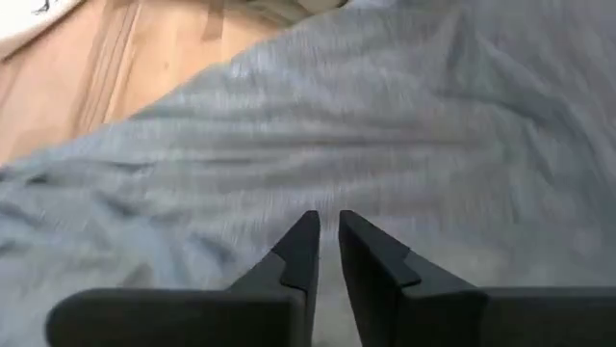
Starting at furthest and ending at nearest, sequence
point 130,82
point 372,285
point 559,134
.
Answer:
point 130,82
point 559,134
point 372,285

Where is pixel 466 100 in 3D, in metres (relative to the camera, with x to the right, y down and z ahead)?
(0.100, -0.046, 0.194)

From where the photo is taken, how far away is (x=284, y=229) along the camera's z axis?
18.0 centimetres

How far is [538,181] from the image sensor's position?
6.46 inches

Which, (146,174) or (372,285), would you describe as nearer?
(372,285)

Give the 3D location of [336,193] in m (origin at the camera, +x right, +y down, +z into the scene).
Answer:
(0.018, 0.011, 0.184)

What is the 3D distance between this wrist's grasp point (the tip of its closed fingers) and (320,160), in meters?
0.09

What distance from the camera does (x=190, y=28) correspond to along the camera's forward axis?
0.28 m

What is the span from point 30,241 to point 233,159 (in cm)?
14.4

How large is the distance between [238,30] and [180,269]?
19.7 centimetres

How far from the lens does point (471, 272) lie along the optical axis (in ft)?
0.50

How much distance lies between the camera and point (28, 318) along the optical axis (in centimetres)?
18.1

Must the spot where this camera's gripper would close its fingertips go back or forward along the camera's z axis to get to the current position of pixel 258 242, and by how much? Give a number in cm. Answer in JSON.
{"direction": "forward", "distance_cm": 6.9}

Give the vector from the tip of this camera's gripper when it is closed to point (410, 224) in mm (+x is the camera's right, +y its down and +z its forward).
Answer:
(46, 8, 60)

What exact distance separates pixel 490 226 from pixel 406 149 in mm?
61

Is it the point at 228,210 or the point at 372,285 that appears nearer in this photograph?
the point at 372,285

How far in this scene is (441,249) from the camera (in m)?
0.16

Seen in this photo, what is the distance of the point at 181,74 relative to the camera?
25.6cm

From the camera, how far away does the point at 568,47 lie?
18.9cm

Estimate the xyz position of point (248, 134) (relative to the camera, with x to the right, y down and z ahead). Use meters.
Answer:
(-0.039, -0.027, 0.211)

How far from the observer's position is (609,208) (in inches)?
5.96

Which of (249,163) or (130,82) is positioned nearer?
(249,163)

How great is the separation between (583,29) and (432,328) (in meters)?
0.24

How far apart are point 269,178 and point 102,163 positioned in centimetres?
12.4

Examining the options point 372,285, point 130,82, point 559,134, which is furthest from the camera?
point 130,82

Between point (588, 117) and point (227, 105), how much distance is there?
8.58 inches

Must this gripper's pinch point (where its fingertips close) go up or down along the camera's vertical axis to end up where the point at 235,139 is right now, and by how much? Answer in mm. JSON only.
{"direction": "up", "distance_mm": 42}
